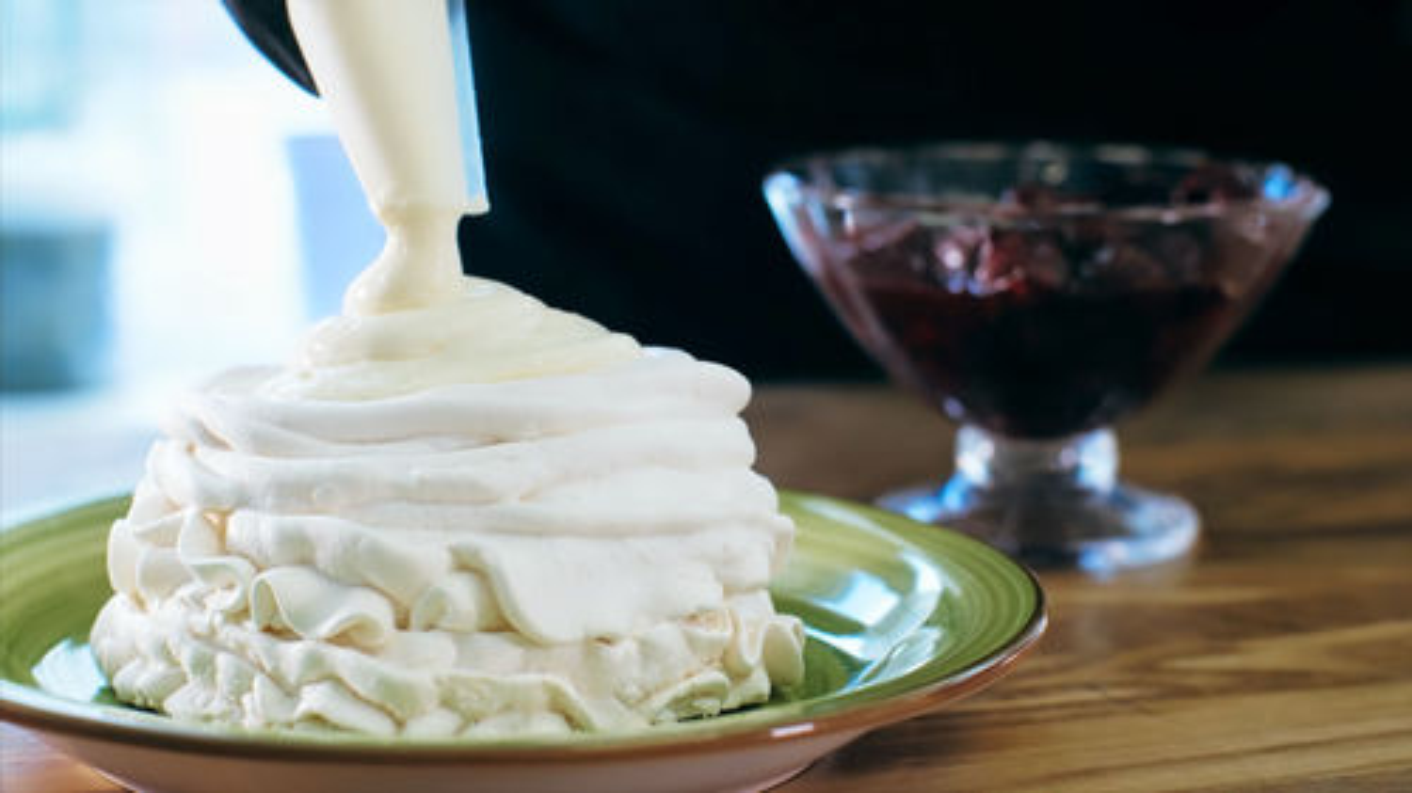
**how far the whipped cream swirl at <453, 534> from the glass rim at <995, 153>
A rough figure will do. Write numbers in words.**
eleven inches

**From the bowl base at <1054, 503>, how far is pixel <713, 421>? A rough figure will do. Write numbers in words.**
seven inches

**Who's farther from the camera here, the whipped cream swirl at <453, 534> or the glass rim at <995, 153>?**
the glass rim

